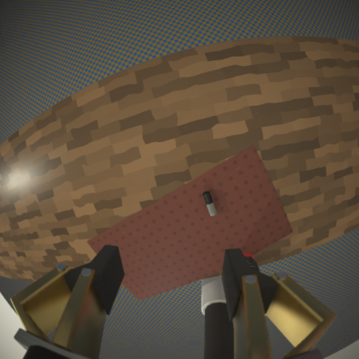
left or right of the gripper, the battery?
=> right
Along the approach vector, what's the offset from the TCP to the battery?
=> about 25.9 centimetres
